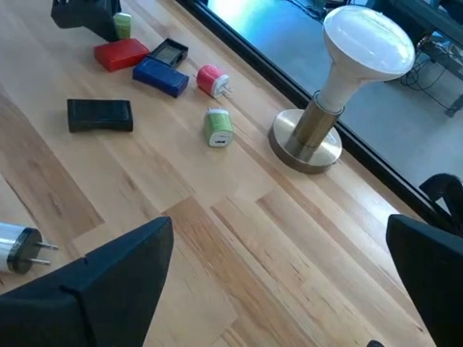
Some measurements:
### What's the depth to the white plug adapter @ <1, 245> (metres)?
0.209 metres

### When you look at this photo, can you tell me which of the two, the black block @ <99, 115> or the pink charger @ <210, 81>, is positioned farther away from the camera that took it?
The pink charger

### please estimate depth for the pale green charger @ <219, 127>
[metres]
0.356 metres

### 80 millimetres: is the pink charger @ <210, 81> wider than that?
No

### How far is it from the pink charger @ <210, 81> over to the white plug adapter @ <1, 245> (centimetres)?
28.6 centimetres

